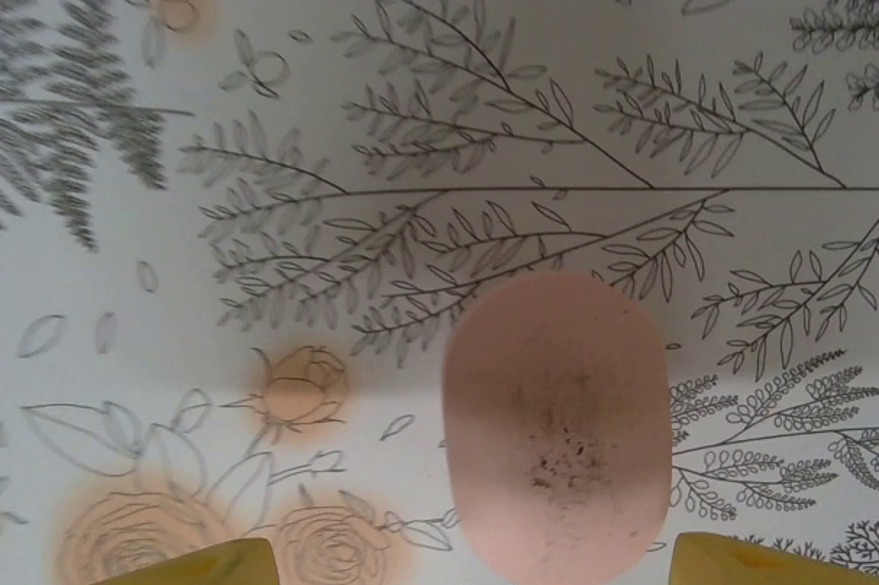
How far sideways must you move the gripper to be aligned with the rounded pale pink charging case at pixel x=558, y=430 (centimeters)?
right 1.4

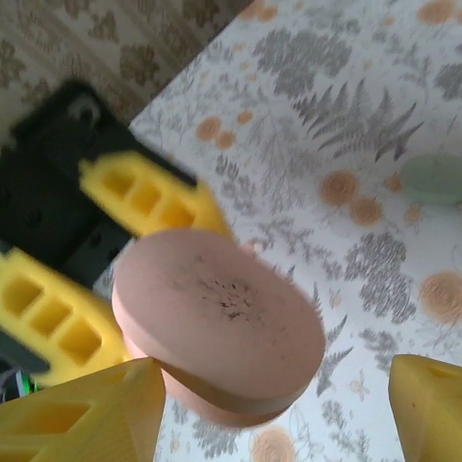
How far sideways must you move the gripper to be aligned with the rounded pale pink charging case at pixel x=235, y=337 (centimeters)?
left 1.1

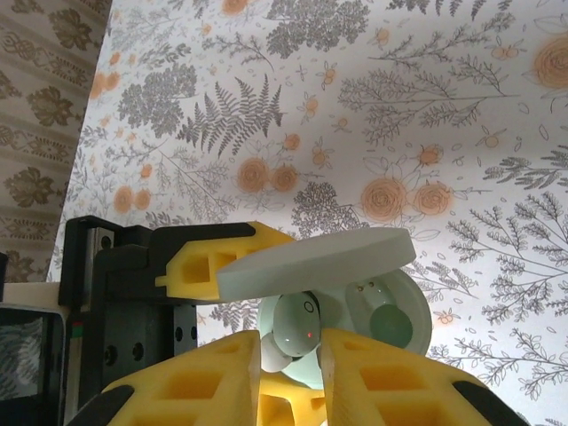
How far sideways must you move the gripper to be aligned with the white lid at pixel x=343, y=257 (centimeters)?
right 1.3

